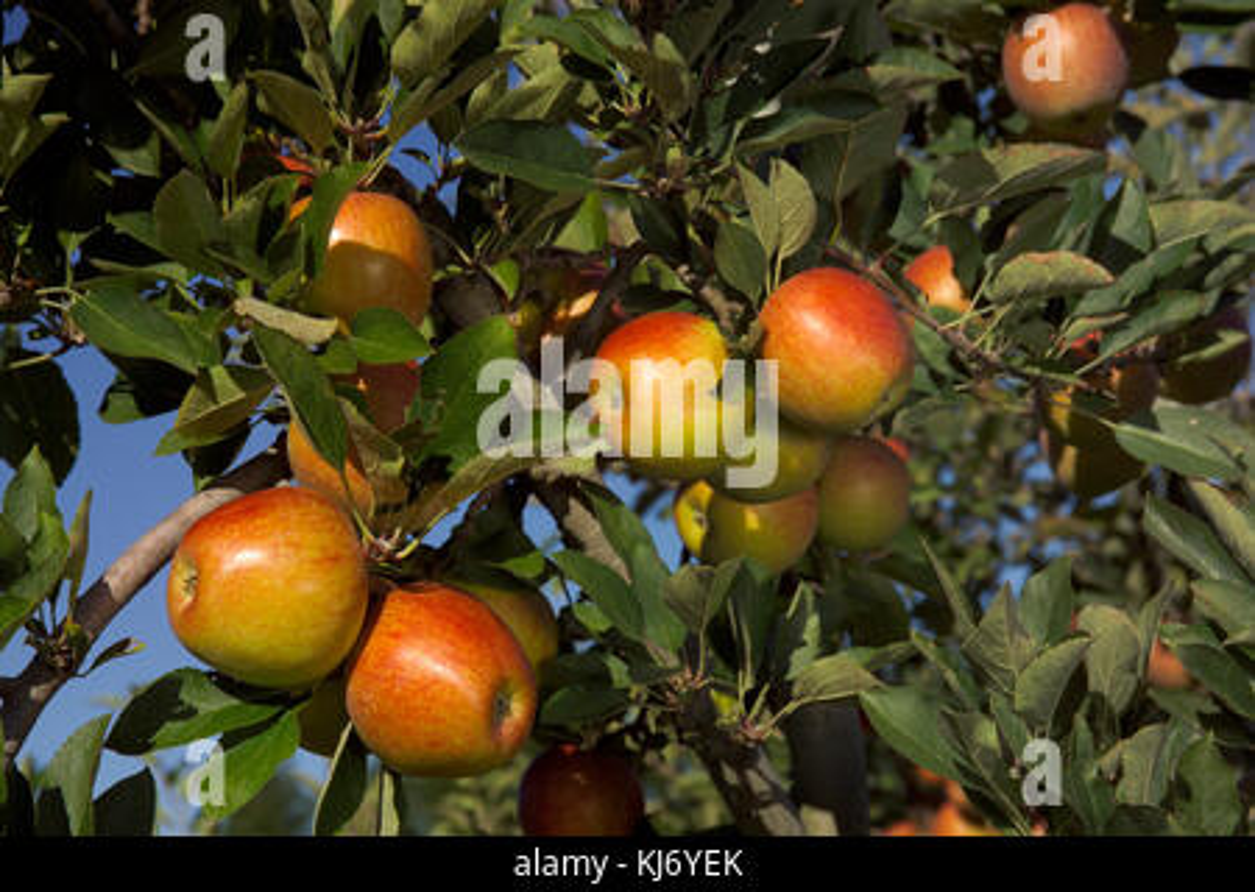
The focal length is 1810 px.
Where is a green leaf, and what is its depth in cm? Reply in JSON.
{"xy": [185, 712], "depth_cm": 70.1}
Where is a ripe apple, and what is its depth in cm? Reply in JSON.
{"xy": [269, 589], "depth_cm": 66.8}
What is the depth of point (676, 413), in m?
0.754
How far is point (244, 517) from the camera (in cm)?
67.9
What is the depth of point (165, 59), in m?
0.770
